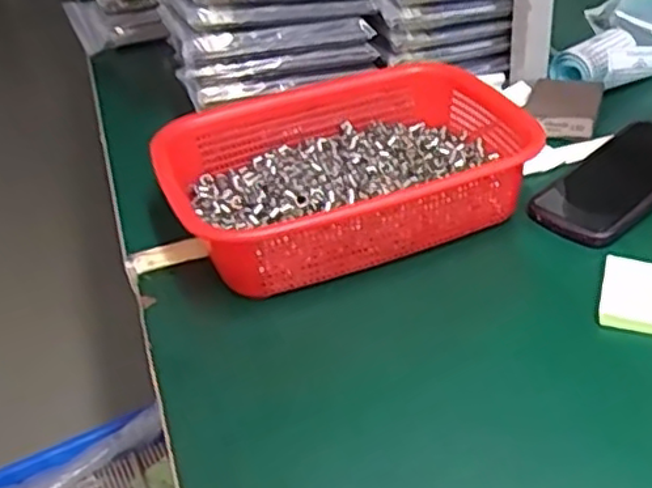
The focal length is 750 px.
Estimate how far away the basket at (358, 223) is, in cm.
61.2
